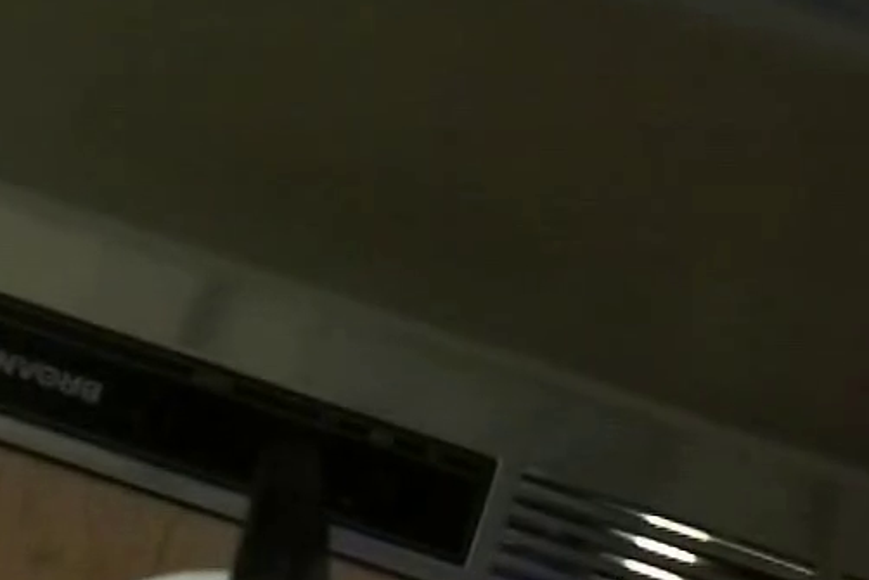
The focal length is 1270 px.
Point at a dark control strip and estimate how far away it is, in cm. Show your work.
Pixel: (154, 400)
Opposite edges: (203, 480), (238, 375)
Size in the image = √((238 - 203)² + (480 - 375)²) = 111 px
Actual size ≈ 2.9 cm
Depth = focal length · actual size / size in the image = 1270 · 2.9 / 111 = 33.2 cm
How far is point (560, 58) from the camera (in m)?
0.24
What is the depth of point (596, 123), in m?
0.26
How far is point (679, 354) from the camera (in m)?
0.33
